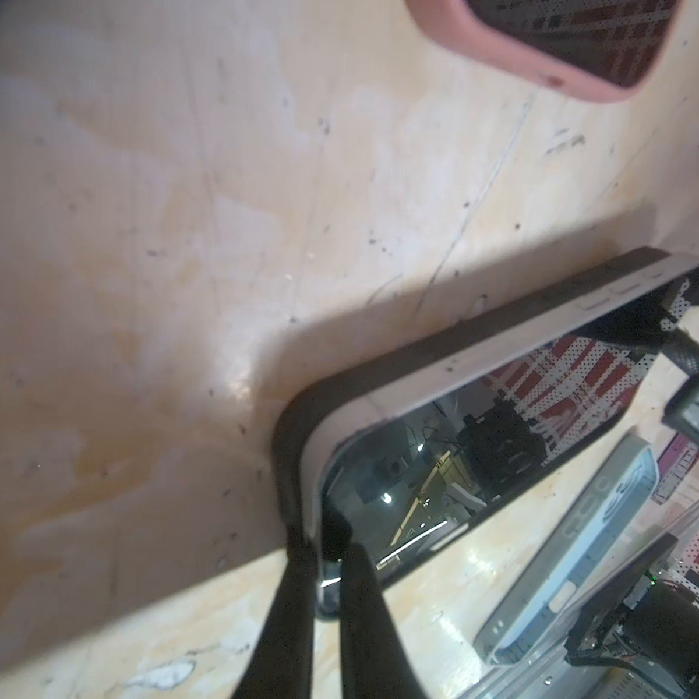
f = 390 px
Depth reading at the phone seen at 402,476? Report lengths in meters. Return JSON. -> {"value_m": 0.104}
Up or down, and how much, to bring the fingers in line with the phone seen at 402,476 in the wrist camera picture? Report lengths in meters. Return JSON. Use signs: + is down. -> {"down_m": -0.012}
How far should the hand move laterally to line up with the phone seen at 402,476? Report lengths in meters. Return JSON. Count right as positive. -> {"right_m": 0.021}
